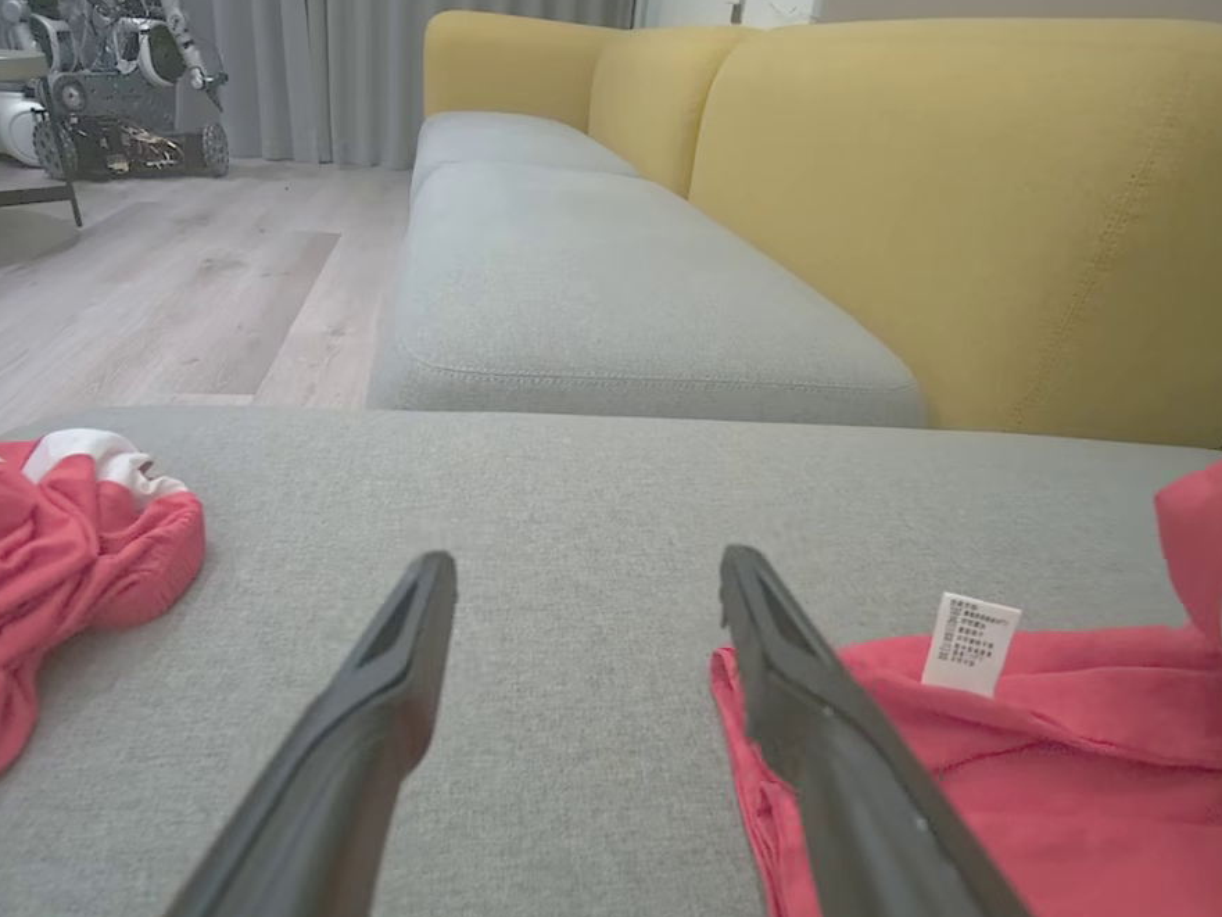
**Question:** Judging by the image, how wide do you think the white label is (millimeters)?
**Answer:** Approximately 23 mm.

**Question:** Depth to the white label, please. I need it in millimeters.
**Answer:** Approximately 218 mm.

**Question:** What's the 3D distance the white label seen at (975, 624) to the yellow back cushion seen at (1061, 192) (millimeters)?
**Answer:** Approximately 587 mm.

